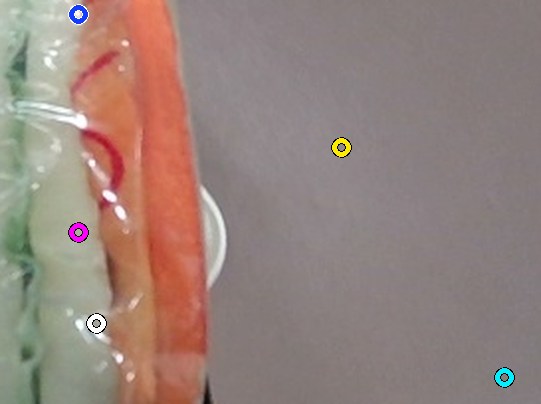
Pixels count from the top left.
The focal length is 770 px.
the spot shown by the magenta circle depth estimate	12 centimetres
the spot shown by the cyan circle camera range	44 centimetres
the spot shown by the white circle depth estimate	11 centimetres
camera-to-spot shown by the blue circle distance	13 centimetres
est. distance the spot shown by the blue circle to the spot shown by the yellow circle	28 centimetres
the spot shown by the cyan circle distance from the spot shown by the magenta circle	37 centimetres
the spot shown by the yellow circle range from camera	40 centimetres
